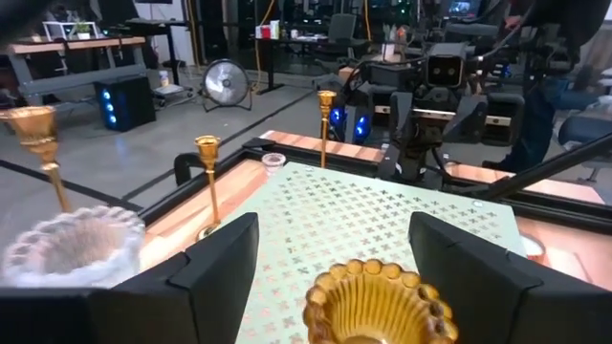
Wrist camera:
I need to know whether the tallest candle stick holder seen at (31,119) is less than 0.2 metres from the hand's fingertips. Nope.
